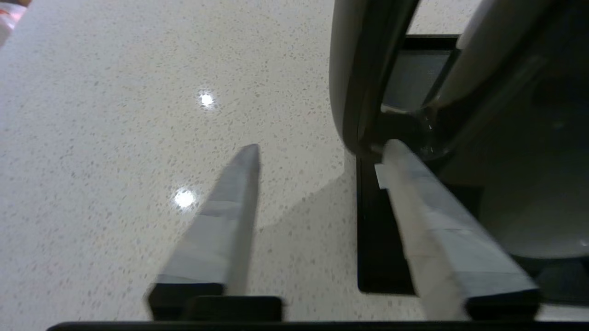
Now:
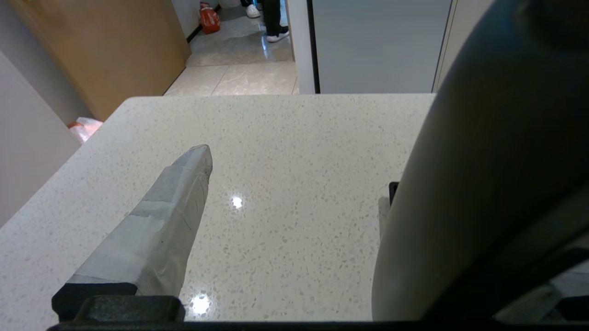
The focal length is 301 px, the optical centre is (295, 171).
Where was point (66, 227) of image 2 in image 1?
[37, 98]
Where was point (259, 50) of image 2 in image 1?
out of view
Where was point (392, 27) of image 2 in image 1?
out of view
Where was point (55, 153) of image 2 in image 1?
out of view
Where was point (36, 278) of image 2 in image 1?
[23, 143]
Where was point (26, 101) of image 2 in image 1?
out of view
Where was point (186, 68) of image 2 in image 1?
out of view
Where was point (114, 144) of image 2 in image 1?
[61, 12]
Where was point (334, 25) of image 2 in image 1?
out of view
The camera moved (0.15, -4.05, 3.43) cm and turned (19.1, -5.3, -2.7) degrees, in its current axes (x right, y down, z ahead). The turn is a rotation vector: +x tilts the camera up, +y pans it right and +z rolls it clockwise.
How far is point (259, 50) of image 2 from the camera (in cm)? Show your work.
In image 1: out of view, so can't triangulate
Depth ≈ 256.0 cm
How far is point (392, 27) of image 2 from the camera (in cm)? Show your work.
In image 1: out of view, so can't triangulate
Depth ≈ 139.2 cm
